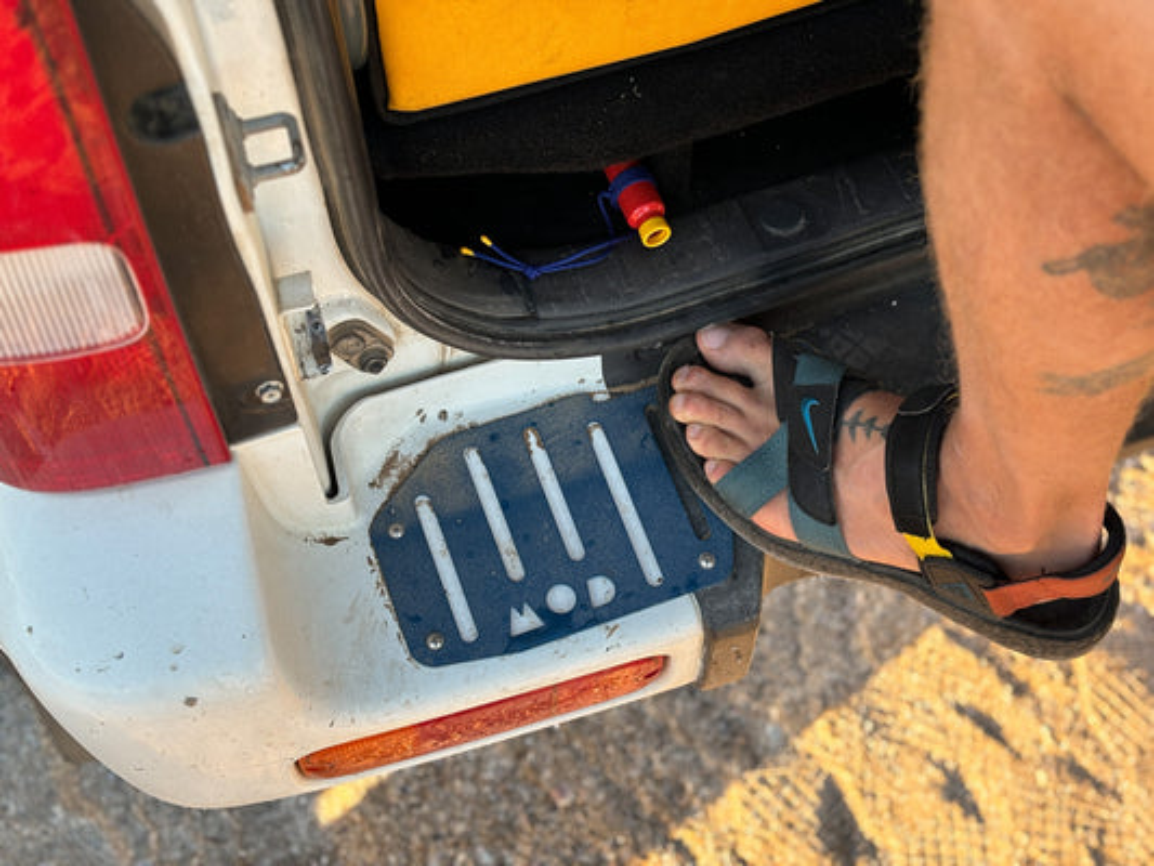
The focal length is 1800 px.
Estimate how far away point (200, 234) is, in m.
0.837
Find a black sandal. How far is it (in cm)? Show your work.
Location: (910, 503)
Edge pixels: (659, 382), (1105, 633)
Span in pixels = √((1105 - 659)² + (633 - 382)²) = 512 px
Physical span ≈ 30.1 cm
Depth = focal length · physical span / span in pixels = 1800 · 30.1 / 512 = 105.8 cm
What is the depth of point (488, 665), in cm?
103.1
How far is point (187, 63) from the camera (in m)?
0.785
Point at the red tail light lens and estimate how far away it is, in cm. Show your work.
Location: (479, 722)
Edge pixels: (302, 769), (661, 670)
Span in pixels = √((661 - 302)² + (769 - 670)²) = 372 px
Physical span ≈ 22.0 cm
Depth = focal length · physical span / span in pixels = 1800 · 22.0 / 372 = 106.5 cm
